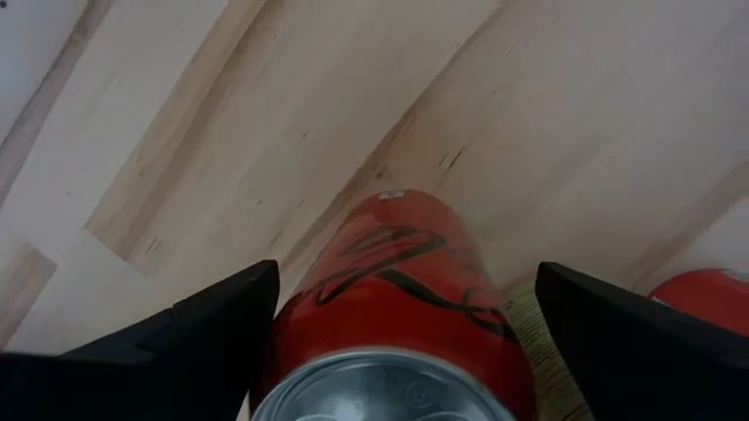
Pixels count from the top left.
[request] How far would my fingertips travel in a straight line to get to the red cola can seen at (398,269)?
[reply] 24 millimeters
